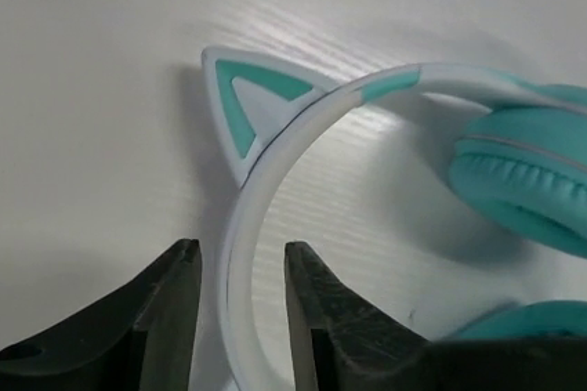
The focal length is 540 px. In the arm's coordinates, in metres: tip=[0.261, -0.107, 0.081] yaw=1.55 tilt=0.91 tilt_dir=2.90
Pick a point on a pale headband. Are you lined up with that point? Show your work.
Pale headband: at (260, 198)
Spot straight below the gripper: (197, 230)
Gap right in the image ~ 0.015 m
Gap up in the image ~ 0.014 m
Image right, in the arm's axes = (cos(yaw), sin(yaw)) = (cos(1.55), sin(1.55)) = (0.021, 1.000)
Image up, in the arm's axes = (-sin(yaw), cos(yaw)) = (-1.000, 0.021)
Move = gap right * image right + gap up * image up = 0.015 * (0.021, 1.000) + 0.014 * (-1.000, 0.021) = (-0.014, 0.015) m
New position = tip + move = (0.261, -0.107) + (-0.014, 0.015) = (0.247, -0.092) m
Length of the move = sqrt((-0.014)**2 + 0.015**2) = 0.021 m
Lined up (within 0.02 m)? 0.021 >= 0.02, so no
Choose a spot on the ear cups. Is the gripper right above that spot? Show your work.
Ear cups: at (566, 184)
Spot straight below the gripper: (197, 230)
Gap right in the image ~ 0.117 m
Gap up in the image ~ 0.018 m
Image right, in the arm's axes = (cos(yaw), sin(yaw)) = (cos(1.55), sin(1.55)) = (0.021, 1.000)
Image up, in the arm's axes = (-sin(yaw), cos(yaw)) = (-1.000, 0.021)
Move = gap right * image right + gap up * image up = 0.117 * (0.021, 1.000) + 0.018 * (-1.000, 0.021) = (-0.016, 0.117) m
New position = tip + move = (0.261, -0.107) + (-0.016, 0.117) = (0.245, 0.010) m
Length of the move = sqrt((-0.016)**2 + 0.117**2) = 0.118 m
Lined up (within 0.02 m)? 0.118 >= 0.02, so no
